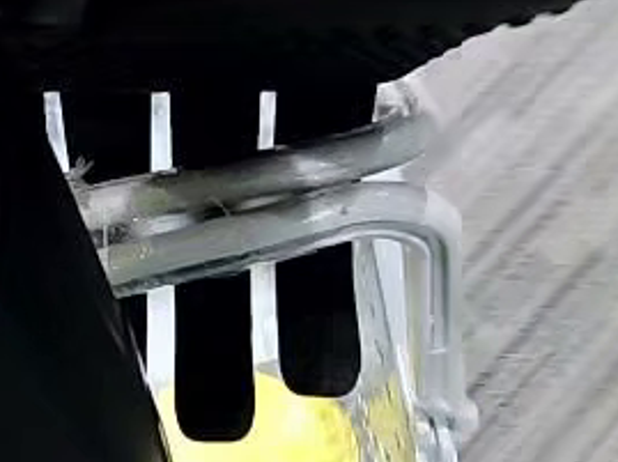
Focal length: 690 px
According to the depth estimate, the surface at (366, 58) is seven centimetres from the camera.
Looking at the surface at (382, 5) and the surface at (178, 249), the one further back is the surface at (178, 249).
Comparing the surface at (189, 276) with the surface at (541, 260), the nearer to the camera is the surface at (189, 276).
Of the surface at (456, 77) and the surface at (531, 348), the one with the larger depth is the surface at (456, 77).
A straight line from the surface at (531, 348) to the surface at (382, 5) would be sixty-two centimetres long.
